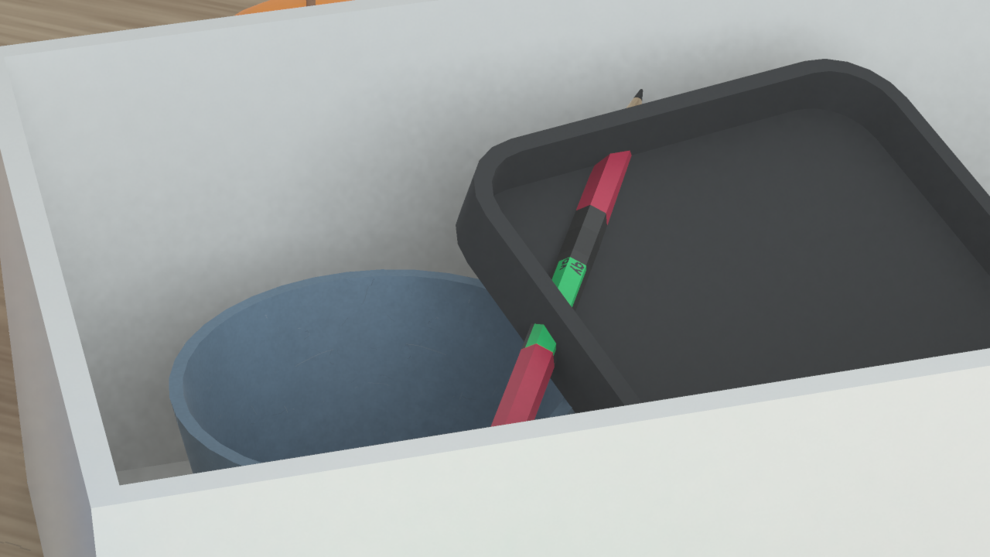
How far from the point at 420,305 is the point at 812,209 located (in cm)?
9.2

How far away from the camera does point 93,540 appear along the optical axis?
58.8cm

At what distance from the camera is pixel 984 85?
817 mm

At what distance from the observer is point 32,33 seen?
1.04m

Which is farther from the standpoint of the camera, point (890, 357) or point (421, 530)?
point (890, 357)

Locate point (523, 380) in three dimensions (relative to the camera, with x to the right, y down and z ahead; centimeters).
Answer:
(0.6, 2.1, 67.2)

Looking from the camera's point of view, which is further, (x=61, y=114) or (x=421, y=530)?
(x=61, y=114)

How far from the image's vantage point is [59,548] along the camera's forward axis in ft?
2.33

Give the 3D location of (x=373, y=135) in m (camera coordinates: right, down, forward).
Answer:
(-0.029, -0.034, 0.782)

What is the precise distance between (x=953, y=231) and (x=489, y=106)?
0.12 m

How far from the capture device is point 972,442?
24.56 inches

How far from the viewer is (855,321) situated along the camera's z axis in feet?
2.36

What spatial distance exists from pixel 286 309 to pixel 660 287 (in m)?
0.09

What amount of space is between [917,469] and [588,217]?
12.0 cm

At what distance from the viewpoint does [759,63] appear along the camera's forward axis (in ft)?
2.62

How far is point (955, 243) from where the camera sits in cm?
74.7

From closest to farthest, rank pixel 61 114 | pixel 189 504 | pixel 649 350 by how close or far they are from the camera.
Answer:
pixel 189 504 → pixel 649 350 → pixel 61 114
